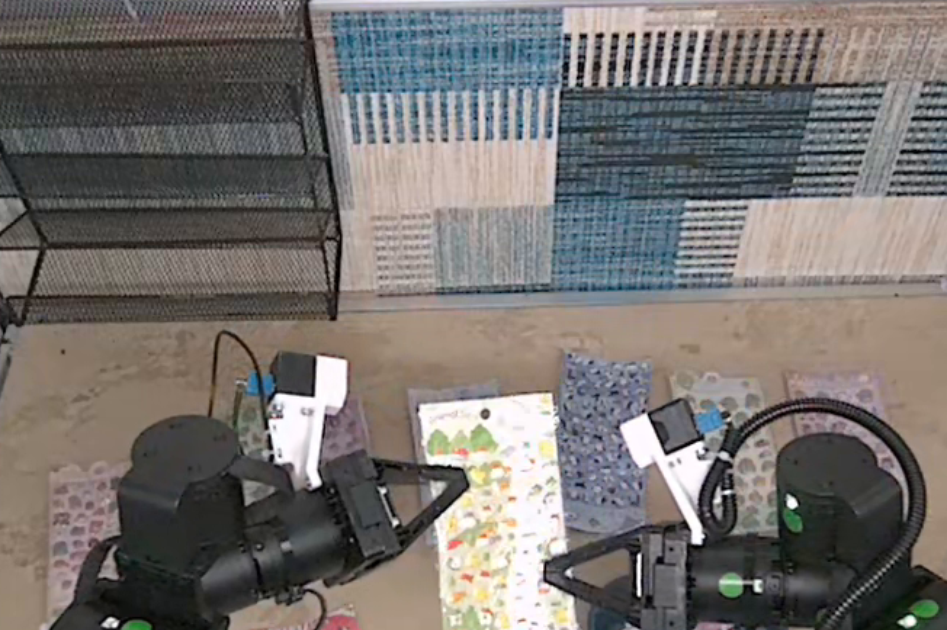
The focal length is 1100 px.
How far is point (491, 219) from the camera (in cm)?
119.5
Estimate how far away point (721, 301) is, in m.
1.255
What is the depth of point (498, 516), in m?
0.746
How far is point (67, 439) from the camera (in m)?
1.116
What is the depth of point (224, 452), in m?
0.593
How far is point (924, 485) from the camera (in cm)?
64.0
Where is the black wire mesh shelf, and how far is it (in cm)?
(108, 153), 112.0 cm
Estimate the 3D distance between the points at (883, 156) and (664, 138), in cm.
23.4
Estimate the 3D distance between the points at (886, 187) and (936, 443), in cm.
27.9
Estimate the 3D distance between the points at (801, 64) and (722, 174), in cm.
13.9
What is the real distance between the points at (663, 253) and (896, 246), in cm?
26.2
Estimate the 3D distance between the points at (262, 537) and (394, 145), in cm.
58.6
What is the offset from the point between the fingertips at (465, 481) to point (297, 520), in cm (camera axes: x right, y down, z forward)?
-9.9, 1.8, -7.6
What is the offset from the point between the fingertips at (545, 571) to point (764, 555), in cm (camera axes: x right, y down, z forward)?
13.2, -1.9, -6.2
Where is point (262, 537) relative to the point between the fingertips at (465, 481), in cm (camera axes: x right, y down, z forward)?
-11.8, 2.7, -8.7
